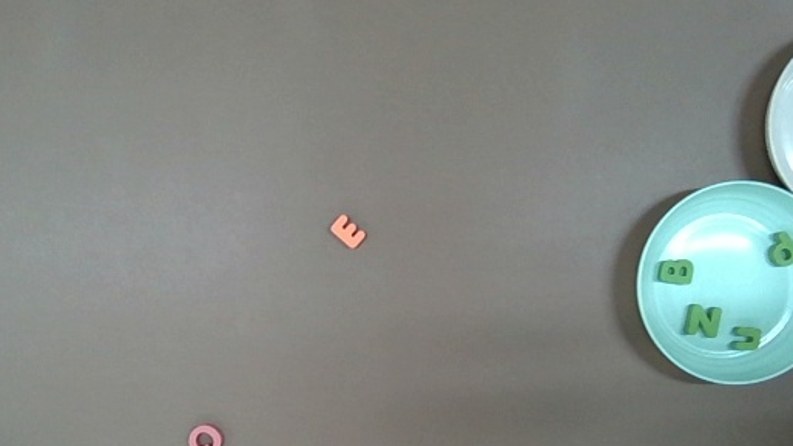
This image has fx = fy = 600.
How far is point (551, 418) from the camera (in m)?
0.610
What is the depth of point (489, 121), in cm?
59.7
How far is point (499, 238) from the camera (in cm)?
60.2
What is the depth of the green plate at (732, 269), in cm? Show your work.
True span ≈ 19.6 cm
Edge pixels: (732, 182), (732, 383)
Span in the image = 383 - 182 = 201 px
Distance from the camera = focal length × true span / span in the image = 600 × 19.6 / 201 = 58.5 cm
